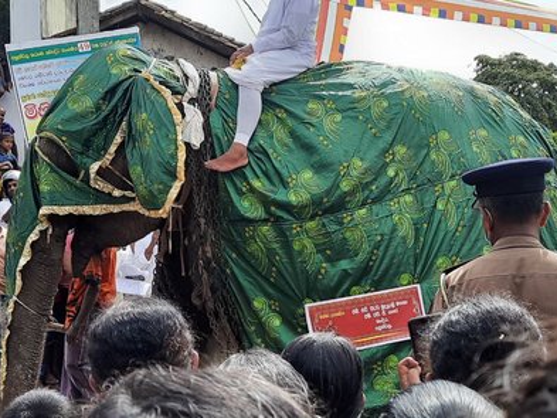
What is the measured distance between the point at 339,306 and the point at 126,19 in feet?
33.0

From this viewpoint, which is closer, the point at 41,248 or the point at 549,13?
the point at 41,248

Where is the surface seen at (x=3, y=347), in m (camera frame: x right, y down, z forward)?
(-1.22, 0.61, 4.63)

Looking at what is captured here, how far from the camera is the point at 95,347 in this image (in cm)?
266

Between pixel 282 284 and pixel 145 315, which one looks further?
pixel 282 284

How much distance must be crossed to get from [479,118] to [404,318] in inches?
44.4

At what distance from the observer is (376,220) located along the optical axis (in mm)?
4978

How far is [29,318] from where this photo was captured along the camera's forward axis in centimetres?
476

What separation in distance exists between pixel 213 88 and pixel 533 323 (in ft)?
9.45

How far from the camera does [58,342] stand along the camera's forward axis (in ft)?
22.5

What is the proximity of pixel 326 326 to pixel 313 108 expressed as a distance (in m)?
1.04

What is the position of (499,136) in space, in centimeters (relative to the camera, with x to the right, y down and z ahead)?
(111, -36, 523)

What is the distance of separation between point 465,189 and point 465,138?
10.2 inches

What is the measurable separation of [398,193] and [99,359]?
264cm

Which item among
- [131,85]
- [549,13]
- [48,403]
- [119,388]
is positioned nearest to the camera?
[119,388]

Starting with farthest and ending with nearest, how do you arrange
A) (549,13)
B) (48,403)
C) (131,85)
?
(549,13)
(131,85)
(48,403)

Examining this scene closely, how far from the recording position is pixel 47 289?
488 centimetres

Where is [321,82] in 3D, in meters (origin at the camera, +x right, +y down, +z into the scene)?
(0.21, -0.62, 5.08)

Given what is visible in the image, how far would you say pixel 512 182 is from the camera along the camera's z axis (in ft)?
10.4

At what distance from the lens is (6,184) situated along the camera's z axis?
11199mm

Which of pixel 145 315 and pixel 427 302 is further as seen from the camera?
pixel 427 302

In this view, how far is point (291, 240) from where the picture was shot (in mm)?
4941

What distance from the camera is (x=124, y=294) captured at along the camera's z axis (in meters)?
7.45
